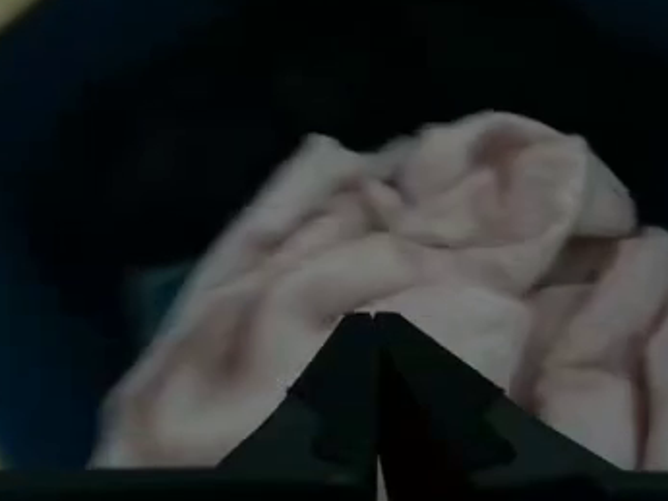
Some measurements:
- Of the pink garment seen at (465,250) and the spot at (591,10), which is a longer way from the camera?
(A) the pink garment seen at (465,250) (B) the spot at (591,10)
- B
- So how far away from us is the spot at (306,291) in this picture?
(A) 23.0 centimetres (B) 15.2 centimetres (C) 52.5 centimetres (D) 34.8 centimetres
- A
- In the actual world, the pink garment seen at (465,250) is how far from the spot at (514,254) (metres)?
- 0.018 metres
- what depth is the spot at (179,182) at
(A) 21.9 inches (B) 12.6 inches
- B
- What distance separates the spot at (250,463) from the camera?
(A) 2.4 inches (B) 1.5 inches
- A
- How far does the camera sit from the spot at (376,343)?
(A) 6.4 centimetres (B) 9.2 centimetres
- B
